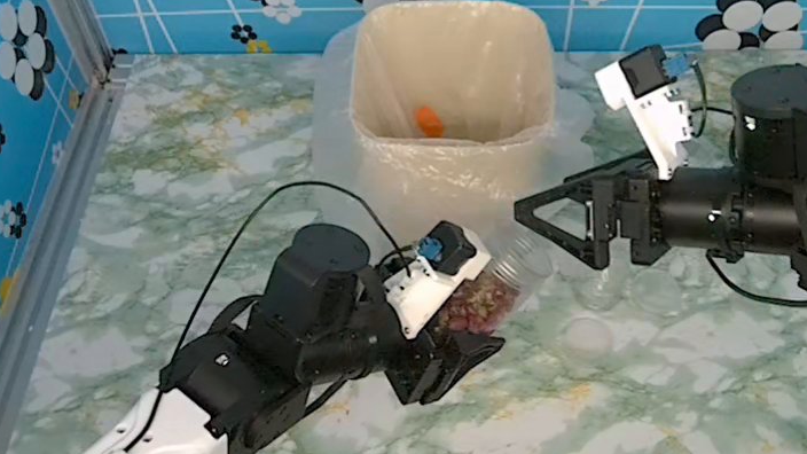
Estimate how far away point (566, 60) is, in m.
1.237
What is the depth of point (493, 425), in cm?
89.5
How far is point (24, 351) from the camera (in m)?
0.971
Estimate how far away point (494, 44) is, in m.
0.953
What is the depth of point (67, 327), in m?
0.971
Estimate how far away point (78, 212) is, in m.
1.084
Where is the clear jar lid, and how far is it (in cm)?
(586, 335), 96.0 cm
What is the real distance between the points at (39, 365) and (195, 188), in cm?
27.2
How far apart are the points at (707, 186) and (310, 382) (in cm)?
30.8
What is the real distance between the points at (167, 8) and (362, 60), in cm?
45.9
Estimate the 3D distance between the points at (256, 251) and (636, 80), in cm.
59.9
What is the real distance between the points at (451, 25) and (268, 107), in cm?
36.4
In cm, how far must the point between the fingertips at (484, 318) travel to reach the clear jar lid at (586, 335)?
24.9
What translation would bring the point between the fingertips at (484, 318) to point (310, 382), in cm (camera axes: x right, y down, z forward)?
-12.9, 1.1, -15.8
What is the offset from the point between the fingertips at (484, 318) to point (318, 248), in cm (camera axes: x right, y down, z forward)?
-12.5, -8.3, -15.2
